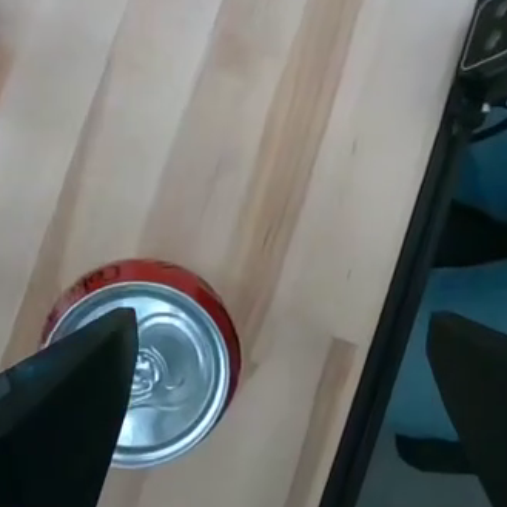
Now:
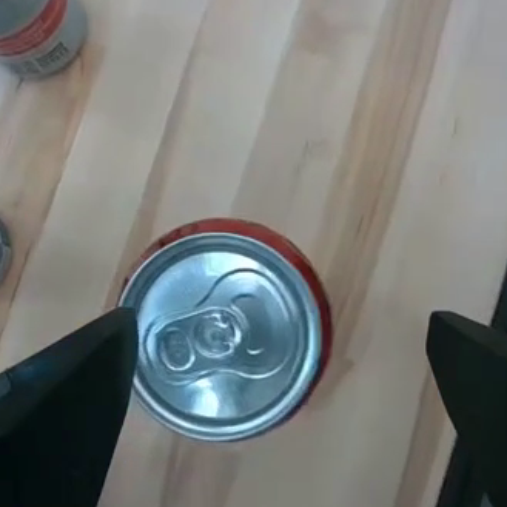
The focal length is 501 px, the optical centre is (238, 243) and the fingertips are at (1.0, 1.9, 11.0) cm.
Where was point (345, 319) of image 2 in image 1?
[253, 322]
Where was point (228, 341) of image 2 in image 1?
[148, 379]
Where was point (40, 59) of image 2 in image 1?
out of view
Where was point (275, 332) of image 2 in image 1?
[189, 367]
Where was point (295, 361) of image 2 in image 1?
[207, 391]
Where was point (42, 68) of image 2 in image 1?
out of view
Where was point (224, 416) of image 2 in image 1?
[142, 445]
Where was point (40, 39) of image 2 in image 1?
out of view
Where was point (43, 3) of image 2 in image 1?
out of view
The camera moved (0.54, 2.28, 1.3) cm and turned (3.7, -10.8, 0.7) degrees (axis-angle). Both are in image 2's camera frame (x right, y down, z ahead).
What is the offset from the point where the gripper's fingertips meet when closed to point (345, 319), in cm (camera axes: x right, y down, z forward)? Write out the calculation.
In image 1: (253, 322)
Lens distortion: small
Corrected for the turn = (253, 322) rotated by (-3.7, 10.8, -0.7) degrees = (351, 357)
Parallax in y = 357 − 319 = 38 px
Pixels from centre = 357 − 243 = 114 px
Depth = (focal length × move down − pixels from centre × move ahead) ÷ parallax = (501 × 2.28 − 114 × 1.3) ÷ 38 = (1142.28 − 148.2) ÷ 38 = 994.08 ÷ 38 = 26.2 cm
Right of the camera = (x − centre x) × depth ÷ focal length = (345 − 238) × 26.2 ÷ 501 = 5.6 cm
Down from the camera = (y − centre y) × depth ÷ focal length = (319 − 243) × 26.2 ÷ 501 = 4.0 cm
From the fingertips = (right, down, depth) − fingertips = (5.6, 4.0, 26.2) − (1.0, 1.9, 11.0) = (4.6, 2.1, 15.2) cm
Between the fingers? no
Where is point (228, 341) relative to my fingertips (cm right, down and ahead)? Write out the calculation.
In image 1: (148, 379)
Lens distortion: small
Corrected for the turn = (148, 379) rotated by (-3.7, 10.8, -0.7) degrees = (244, 413)
Parallax in y = 413 − 341 = 72 px
Pixels from centre = 413 − 243 = 170 px
Depth = (focal length × move down − pixels from centre × move ahead) ÷ parallax = (501 × 2.28 − 170 × 1.3) ÷ 72 = (1142.28 − 221) ÷ 72 = 921.28 ÷ 72 = 12.8 cm
Right of the camera = (x − centre x) × depth ÷ focal length = (228 − 238) × 12.8 ÷ 501 = -0.3 cm
Down from the camera = (y − centre y) × depth ÷ focal length = (341 − 243) × 12.8 ÷ 501 = 2.5 cm
From the fingertips = (right, down, depth) − fingertips = (-0.3, 2.5, 12.8) − (1.0, 1.9, 11.0) = (-1.3, 0.6, 1.8) cm
Between the fingers? no
